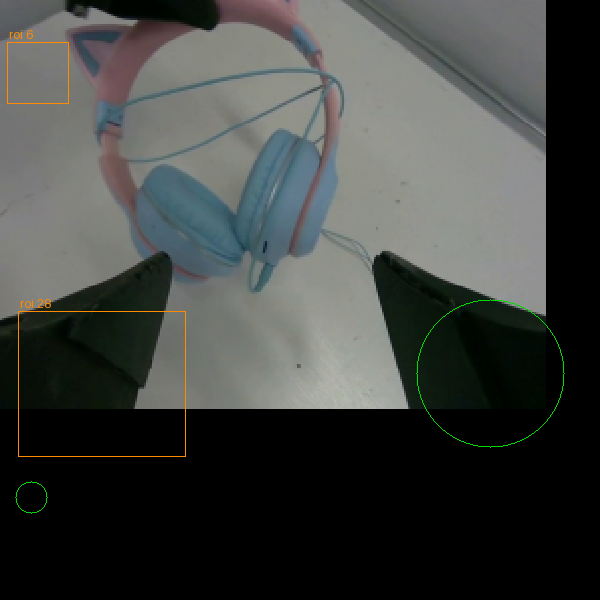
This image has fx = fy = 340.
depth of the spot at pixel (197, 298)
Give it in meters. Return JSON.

{"value_m": 0.368}

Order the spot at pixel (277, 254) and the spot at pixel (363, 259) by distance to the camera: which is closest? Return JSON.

{"value": "spot at pixel (277, 254)"}

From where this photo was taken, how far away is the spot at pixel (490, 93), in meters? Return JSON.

{"value_m": 0.497}

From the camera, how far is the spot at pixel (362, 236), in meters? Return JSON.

{"value_m": 0.397}

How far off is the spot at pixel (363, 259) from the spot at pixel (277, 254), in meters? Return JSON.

{"value_m": 0.205}

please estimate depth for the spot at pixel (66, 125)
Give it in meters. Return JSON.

{"value_m": 0.445}

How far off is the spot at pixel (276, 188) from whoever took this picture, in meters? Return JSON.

{"value_m": 0.198}

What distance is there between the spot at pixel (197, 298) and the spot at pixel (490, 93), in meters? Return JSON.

{"value_m": 0.515}

